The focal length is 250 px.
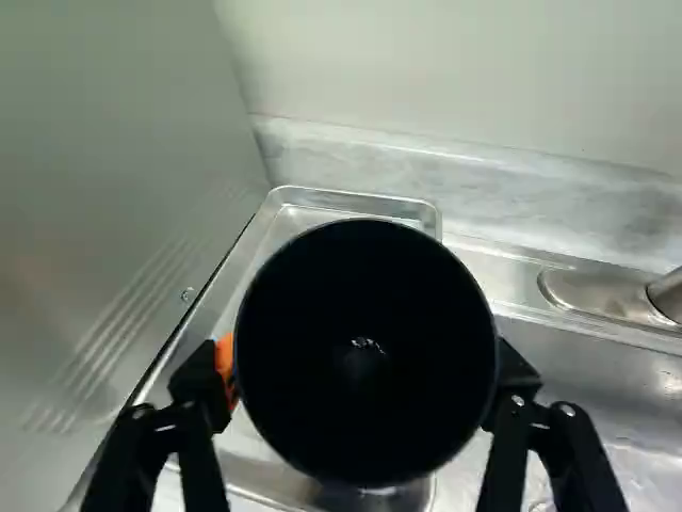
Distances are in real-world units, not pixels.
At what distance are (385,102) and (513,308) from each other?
26.7cm

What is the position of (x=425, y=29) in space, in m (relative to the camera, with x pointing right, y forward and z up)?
(0.068, 0.226, 0.213)

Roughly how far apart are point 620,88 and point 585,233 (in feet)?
0.515

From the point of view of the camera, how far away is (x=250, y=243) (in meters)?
0.313

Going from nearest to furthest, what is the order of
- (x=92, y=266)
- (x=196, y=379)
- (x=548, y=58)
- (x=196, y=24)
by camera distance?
1. (x=196, y=379)
2. (x=92, y=266)
3. (x=196, y=24)
4. (x=548, y=58)

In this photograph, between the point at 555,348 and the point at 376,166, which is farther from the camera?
the point at 376,166

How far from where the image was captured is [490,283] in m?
0.296

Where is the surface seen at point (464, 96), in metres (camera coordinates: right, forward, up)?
(0.116, 0.260, 0.173)

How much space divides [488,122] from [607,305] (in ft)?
0.768

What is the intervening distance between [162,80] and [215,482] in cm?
23.4

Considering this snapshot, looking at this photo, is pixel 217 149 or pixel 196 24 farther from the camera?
pixel 217 149

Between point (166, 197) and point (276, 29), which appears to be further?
point (276, 29)

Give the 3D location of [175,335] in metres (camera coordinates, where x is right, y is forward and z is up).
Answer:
(-0.160, 0.233, -0.064)

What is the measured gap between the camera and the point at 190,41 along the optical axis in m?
0.186

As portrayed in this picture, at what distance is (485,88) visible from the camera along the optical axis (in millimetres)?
249

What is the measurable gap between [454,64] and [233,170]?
0.240 m

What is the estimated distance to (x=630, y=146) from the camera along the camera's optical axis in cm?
25.2

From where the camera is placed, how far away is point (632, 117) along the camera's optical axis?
0.763 ft

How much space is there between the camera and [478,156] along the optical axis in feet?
0.935

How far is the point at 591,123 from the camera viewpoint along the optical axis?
0.246 meters

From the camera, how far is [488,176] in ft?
0.959

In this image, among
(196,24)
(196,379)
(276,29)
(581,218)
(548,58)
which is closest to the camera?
(196,379)

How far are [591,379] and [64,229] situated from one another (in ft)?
1.344
